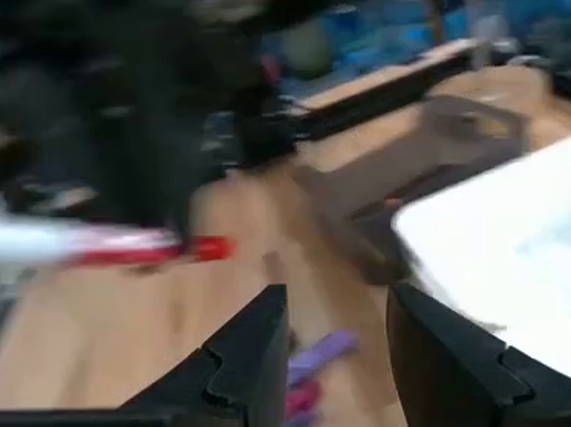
Horizontal alignment with the red marker at (126,256) requires moving which way, left or right? -> left
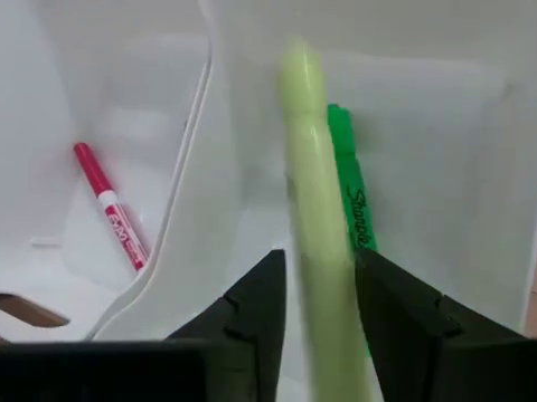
Horizontal alignment with the red marker at (119,218) requires moving which way, left or right? -> left
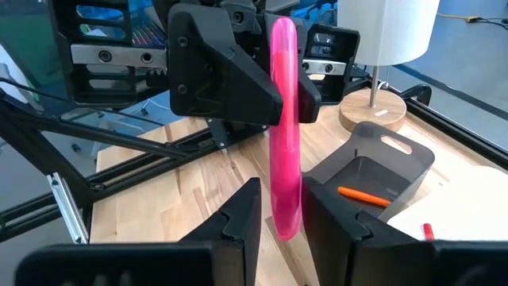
Horizontal alignment with the orange marker at (364,195) requires moving which way, left or right? -> right
